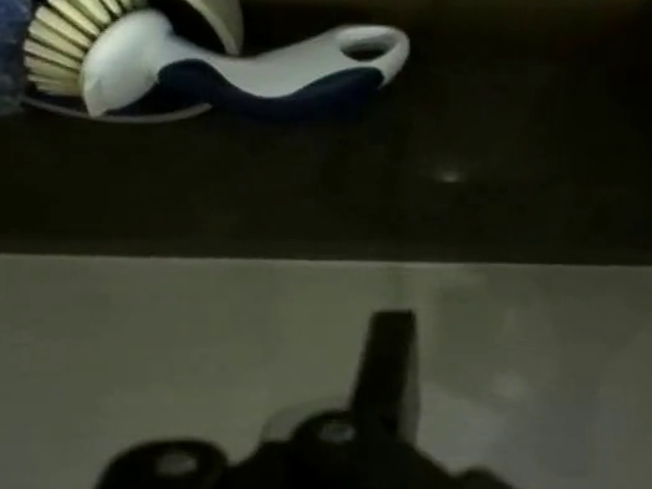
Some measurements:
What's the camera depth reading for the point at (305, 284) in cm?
About 45.3 cm
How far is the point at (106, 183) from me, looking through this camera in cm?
About 48.0 cm
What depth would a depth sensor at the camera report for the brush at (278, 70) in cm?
About 41.2 cm
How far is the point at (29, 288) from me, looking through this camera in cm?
About 47.9 cm
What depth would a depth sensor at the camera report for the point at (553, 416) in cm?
About 41.1 cm
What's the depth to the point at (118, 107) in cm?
About 42.7 cm
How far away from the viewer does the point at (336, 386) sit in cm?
About 43.4 cm
